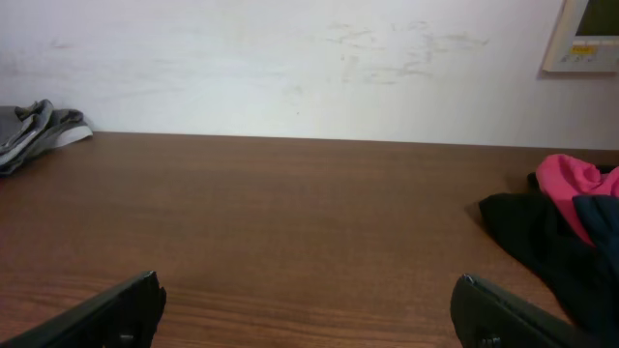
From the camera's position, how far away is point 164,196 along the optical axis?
0.451 meters

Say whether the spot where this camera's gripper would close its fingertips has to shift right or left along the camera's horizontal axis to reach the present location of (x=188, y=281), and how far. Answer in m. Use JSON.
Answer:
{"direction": "left", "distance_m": 0.119}

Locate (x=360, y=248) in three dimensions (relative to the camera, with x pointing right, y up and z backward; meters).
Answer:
(0.061, -0.086, -0.355)

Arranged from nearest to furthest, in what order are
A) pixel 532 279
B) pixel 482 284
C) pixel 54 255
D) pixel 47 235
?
1. pixel 482 284
2. pixel 532 279
3. pixel 54 255
4. pixel 47 235

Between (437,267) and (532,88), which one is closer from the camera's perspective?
(437,267)

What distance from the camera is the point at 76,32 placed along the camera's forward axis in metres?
0.572

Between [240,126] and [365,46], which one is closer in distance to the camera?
[365,46]

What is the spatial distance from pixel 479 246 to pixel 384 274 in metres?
0.125

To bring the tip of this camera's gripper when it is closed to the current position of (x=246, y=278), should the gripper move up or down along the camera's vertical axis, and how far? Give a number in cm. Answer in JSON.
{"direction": "down", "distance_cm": 7.3}

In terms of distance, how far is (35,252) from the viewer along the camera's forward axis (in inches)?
13.81

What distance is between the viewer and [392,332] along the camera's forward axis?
0.265 m

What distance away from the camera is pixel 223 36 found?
552 millimetres

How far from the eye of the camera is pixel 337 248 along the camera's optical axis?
0.355 meters

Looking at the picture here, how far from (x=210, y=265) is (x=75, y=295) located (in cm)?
12.6

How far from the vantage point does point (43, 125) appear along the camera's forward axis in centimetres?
57.4

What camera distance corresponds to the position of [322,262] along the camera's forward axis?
33.7cm

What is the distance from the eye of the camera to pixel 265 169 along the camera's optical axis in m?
0.519

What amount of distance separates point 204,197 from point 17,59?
0.519m

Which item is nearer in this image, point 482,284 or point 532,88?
point 482,284

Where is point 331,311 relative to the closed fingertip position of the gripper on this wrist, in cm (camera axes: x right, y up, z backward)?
(2.2, -9.1, -18.8)

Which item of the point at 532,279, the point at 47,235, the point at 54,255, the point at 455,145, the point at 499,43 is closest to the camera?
the point at 532,279

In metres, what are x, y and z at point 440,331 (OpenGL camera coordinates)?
(0.114, -0.135, -0.265)

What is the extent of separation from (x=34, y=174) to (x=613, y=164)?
38.38 inches

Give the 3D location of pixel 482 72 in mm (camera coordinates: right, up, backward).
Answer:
(304, 173, -539)

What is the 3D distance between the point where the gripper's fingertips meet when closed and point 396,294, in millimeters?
236

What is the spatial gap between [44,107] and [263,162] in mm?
455

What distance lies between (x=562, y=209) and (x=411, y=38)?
0.337 m
